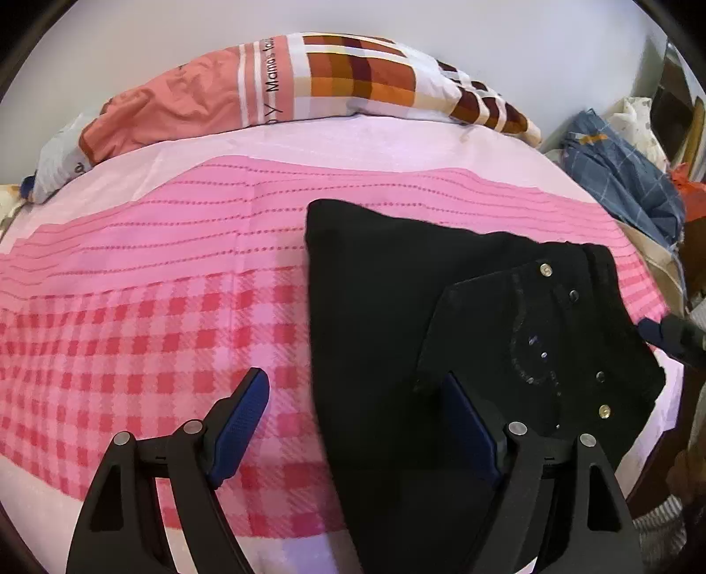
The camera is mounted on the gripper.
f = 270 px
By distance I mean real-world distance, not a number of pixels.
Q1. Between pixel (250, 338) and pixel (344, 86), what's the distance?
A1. 14.1 inches.

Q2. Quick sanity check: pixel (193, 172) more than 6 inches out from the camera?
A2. Yes.

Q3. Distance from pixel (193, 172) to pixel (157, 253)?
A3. 3.4 inches.

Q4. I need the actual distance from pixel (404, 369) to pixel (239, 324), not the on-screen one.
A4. 3.9 inches.

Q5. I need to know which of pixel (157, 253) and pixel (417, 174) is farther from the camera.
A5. Pixel (417, 174).

